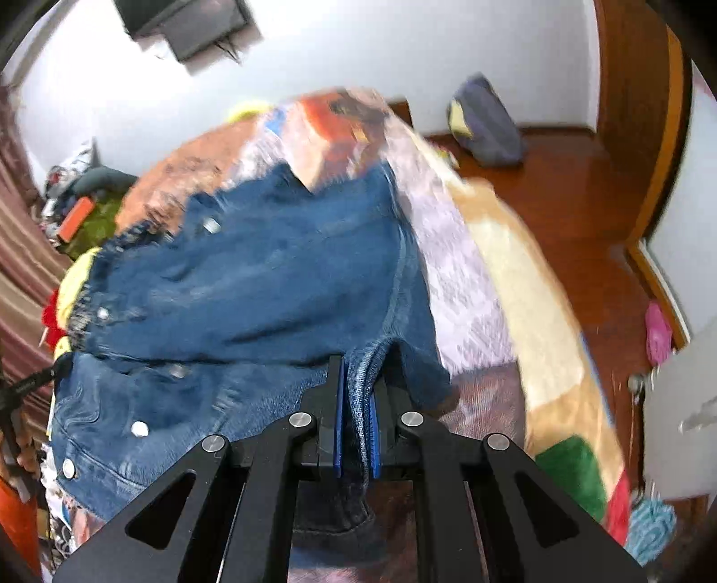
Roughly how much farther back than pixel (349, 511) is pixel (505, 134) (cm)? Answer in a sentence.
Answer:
Pixel (505, 134) is farther by 93.4 cm.
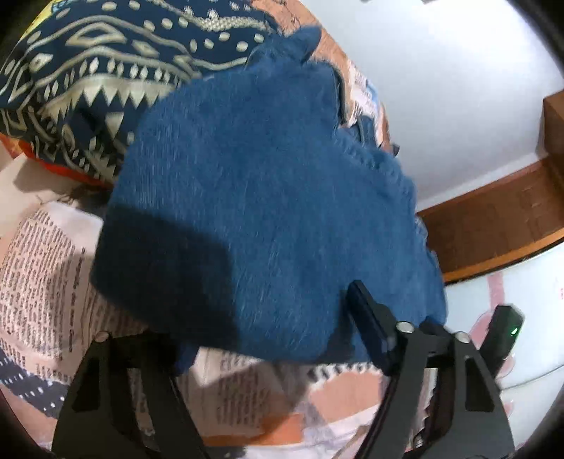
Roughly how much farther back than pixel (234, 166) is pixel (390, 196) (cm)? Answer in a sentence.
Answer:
Pixel (390, 196) is farther by 14.0 cm.
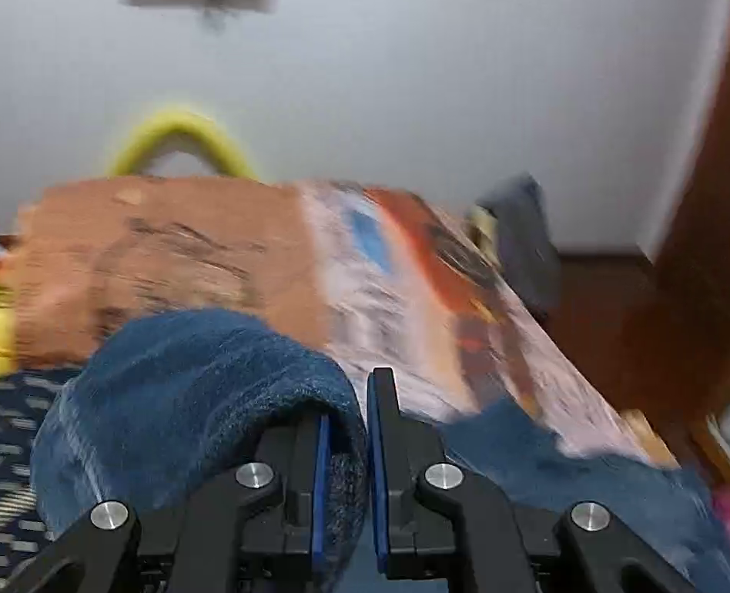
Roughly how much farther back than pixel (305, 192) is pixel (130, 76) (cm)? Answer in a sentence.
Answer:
Pixel (130, 76) is farther by 33.7 cm.
